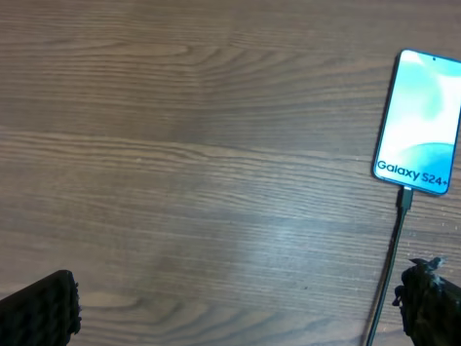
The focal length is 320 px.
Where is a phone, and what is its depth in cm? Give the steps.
Position in the image: (415, 155)
Endpoints: (385, 113), (457, 129)
Span in the image = √((457 − 385)² + (129 − 113)²) = 74 px
Physical span ≈ 7.5 cm
Distance from the camera = focal length × physical span ÷ span in the image = 320 × 7.5 ÷ 74 = 32.4 cm
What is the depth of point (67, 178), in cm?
34.0
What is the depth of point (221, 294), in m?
0.30
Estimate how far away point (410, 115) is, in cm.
33.6
